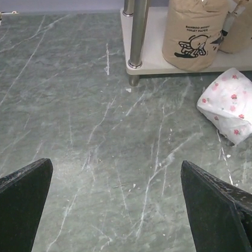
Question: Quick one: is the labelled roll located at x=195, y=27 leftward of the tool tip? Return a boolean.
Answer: false

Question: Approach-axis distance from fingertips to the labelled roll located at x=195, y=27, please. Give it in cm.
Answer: 32.2

